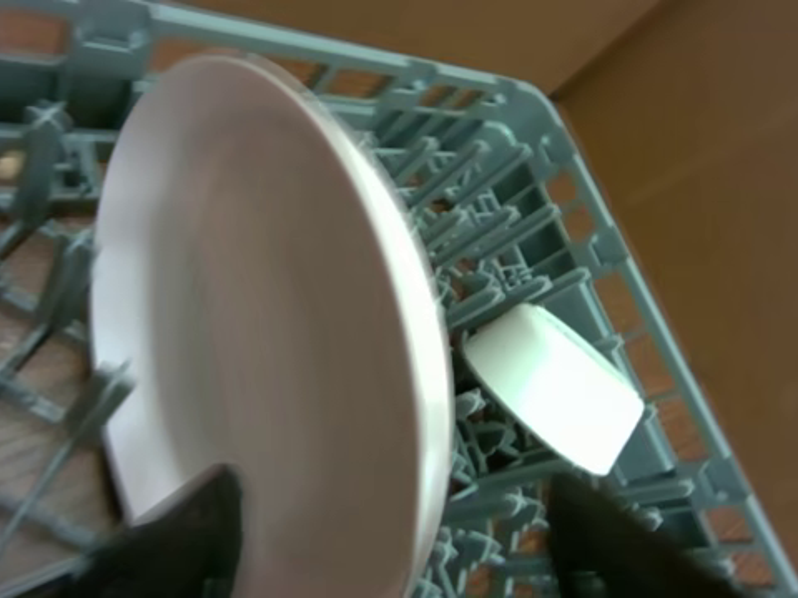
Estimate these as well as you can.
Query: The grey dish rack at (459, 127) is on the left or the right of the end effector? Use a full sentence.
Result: Compared with the jaws, the grey dish rack at (459, 127) is off to the right.
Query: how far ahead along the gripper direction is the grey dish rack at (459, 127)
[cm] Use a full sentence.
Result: The forward offset of the grey dish rack at (459, 127) from the gripper's fingertips along the tool axis is 38.8cm.
